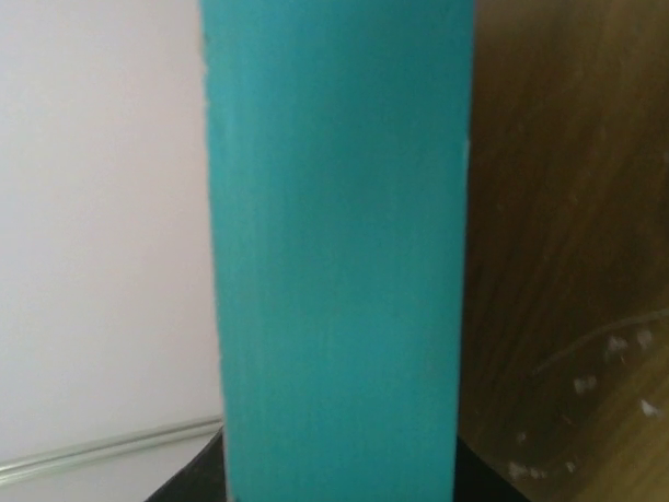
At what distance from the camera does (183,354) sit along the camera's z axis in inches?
28.58

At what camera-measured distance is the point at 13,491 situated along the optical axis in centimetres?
71.3

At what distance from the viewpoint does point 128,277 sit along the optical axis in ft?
1.981

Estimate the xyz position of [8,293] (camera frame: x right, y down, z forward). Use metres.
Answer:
(-0.423, 0.055, 0.549)

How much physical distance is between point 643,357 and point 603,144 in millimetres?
79

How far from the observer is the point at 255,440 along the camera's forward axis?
0.053m

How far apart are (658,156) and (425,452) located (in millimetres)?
144

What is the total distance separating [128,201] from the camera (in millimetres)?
542

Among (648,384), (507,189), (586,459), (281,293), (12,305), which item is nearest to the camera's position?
(281,293)

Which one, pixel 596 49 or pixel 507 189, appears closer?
pixel 596 49

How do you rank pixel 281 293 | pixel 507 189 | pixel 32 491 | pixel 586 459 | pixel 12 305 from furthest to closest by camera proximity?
pixel 32 491
pixel 12 305
pixel 507 189
pixel 586 459
pixel 281 293

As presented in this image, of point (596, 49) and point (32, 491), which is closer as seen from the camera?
point (596, 49)

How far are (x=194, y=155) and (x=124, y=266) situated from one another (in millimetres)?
189

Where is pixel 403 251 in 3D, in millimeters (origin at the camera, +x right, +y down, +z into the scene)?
(8, 0, 52)

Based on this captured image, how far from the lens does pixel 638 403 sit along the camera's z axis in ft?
0.505

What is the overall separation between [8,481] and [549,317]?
90.9 centimetres

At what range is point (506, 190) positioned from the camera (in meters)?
0.205

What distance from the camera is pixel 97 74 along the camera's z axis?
0.452 meters

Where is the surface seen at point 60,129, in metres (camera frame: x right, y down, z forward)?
(-0.303, -0.134, 0.468)

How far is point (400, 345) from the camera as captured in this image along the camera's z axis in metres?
0.054

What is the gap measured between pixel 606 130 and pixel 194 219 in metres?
0.524

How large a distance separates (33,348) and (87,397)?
0.139 meters

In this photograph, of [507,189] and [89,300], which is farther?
[89,300]
